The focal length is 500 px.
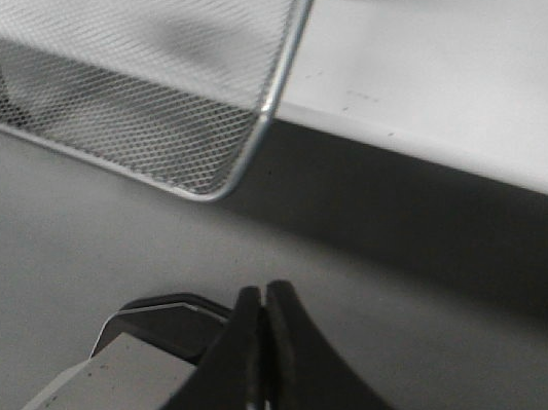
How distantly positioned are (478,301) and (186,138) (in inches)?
33.70

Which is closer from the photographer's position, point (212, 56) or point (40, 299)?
point (212, 56)

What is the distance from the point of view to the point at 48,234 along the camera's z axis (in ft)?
3.959

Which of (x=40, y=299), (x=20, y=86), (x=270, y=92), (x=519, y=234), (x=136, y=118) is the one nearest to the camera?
(x=270, y=92)

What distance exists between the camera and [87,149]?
0.267 meters

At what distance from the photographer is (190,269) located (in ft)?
3.645

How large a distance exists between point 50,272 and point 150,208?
28.9cm

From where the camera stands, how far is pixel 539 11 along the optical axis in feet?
0.996

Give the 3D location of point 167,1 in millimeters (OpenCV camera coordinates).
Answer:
(-75, -144, 352)

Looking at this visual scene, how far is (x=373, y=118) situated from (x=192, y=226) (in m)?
0.851

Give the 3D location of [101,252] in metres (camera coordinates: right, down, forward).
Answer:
(-0.399, 0.109, 1.169)

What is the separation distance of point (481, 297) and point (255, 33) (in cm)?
80.6

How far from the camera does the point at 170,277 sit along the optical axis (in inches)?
44.15

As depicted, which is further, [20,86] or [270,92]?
[20,86]

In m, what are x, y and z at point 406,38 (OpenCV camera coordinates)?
(0.082, -0.104, 0.315)

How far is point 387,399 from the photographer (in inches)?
38.92

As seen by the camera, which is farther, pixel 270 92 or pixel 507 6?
pixel 507 6

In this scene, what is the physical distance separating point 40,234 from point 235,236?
492 mm

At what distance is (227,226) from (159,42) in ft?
2.523

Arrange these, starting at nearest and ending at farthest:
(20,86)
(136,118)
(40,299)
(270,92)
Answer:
(270,92), (136,118), (20,86), (40,299)

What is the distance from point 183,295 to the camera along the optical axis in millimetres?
1097

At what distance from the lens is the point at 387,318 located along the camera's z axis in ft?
3.292

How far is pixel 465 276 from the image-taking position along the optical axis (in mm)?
984
